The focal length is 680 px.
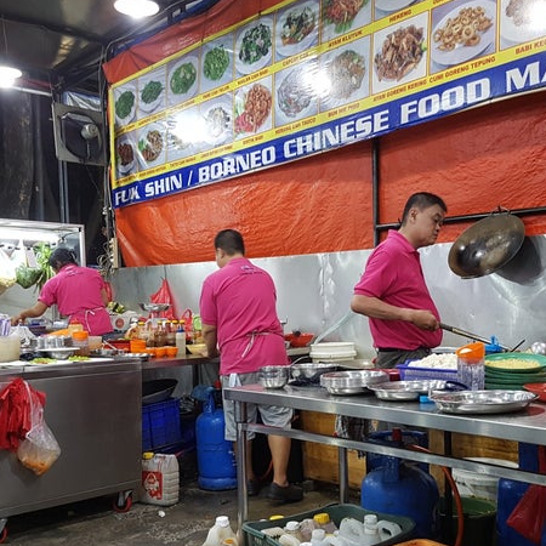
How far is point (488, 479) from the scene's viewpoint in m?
3.41

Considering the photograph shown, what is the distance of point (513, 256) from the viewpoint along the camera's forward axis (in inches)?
161

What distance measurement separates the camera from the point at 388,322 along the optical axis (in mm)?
3719

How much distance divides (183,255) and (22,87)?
3557 mm

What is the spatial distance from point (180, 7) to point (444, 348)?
16.3 ft

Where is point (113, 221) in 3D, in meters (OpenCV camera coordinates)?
(-1.86, -0.60, 8.03)

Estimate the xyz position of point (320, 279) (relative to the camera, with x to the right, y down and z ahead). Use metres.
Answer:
(0.39, 0.06, 5.54)

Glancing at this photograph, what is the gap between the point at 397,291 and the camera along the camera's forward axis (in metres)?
3.66

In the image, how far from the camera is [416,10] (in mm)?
4626

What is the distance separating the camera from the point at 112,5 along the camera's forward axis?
7.16 meters

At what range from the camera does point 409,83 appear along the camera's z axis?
4655mm

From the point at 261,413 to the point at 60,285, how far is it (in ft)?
8.02

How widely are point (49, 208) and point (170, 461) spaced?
210 inches

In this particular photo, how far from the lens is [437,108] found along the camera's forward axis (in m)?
4.49

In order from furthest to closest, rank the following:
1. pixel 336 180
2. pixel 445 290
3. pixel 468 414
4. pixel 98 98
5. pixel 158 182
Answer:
pixel 98 98, pixel 158 182, pixel 336 180, pixel 445 290, pixel 468 414

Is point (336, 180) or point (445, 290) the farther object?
point (336, 180)

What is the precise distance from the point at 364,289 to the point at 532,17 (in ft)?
6.27

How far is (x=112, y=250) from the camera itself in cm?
793

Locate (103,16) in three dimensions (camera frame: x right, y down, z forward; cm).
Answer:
(-181, -274, 745)

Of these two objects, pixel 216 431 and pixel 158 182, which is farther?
pixel 158 182

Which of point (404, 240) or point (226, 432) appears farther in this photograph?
point (226, 432)

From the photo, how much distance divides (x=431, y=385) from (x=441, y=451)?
6.06 ft

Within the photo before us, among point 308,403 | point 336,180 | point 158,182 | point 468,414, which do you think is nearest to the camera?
point 468,414
